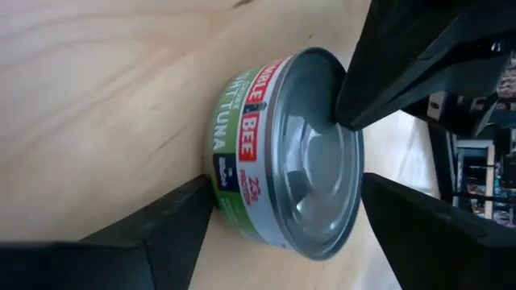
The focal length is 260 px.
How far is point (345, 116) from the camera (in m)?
0.110
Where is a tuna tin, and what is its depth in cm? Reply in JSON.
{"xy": [285, 156], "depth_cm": 9.0}
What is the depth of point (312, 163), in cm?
10.2
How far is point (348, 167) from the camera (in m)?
0.122
